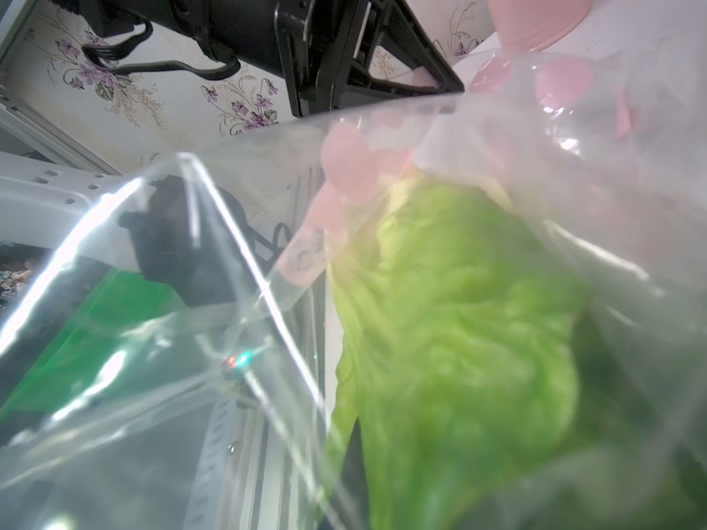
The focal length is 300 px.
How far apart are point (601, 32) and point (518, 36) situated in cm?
8.2

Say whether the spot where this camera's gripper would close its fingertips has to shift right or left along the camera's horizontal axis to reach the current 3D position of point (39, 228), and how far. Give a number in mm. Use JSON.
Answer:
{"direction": "left", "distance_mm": 238}

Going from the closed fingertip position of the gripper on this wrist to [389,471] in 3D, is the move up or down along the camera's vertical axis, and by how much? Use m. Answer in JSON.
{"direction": "down", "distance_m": 0.031}

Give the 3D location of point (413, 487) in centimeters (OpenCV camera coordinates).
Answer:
(1.4, 4.6, 6.6)

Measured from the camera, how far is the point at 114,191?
246mm

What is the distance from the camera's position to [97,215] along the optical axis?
234 millimetres

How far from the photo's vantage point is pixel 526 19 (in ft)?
0.977

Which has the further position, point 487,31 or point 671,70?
point 487,31

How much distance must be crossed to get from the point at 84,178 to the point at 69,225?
3.6 cm

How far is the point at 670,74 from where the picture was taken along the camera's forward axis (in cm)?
18.5

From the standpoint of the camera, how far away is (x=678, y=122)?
0.536 ft

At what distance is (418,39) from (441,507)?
0.667ft

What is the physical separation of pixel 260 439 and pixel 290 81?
0.246m

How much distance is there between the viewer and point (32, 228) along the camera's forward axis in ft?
0.781

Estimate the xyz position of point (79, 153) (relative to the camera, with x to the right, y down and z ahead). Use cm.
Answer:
(-45.3, -17.4, 53.6)

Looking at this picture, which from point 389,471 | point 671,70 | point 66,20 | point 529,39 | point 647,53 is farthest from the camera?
point 66,20

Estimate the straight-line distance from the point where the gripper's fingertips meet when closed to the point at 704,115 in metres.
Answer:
0.243

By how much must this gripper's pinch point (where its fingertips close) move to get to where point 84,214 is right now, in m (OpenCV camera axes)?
(-0.203, -0.084, 0.138)

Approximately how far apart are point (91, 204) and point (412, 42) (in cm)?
24.5

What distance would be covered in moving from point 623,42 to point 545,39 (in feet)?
0.300

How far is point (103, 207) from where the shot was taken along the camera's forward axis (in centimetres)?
23.6

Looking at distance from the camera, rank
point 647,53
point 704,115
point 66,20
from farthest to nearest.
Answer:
point 66,20, point 647,53, point 704,115

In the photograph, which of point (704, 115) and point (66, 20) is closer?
point (704, 115)

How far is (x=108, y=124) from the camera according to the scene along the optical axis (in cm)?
52.0

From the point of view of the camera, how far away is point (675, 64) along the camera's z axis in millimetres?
186

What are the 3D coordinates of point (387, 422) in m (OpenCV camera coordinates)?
(0.016, 0.067, 0.136)

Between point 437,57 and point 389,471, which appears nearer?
point 389,471
